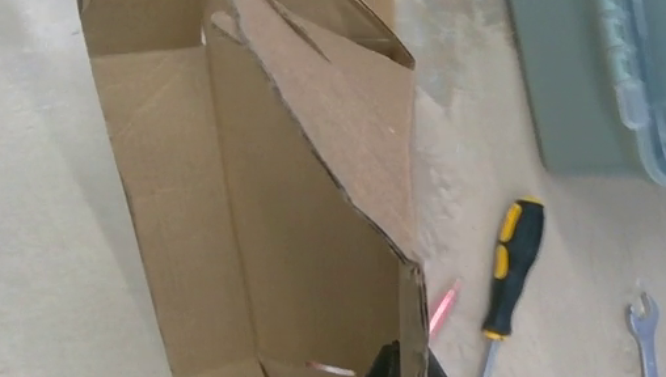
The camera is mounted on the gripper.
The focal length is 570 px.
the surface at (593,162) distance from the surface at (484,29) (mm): 127
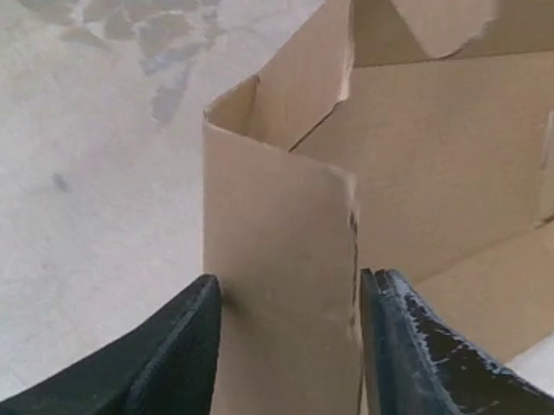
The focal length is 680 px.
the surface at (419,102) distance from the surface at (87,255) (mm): 161
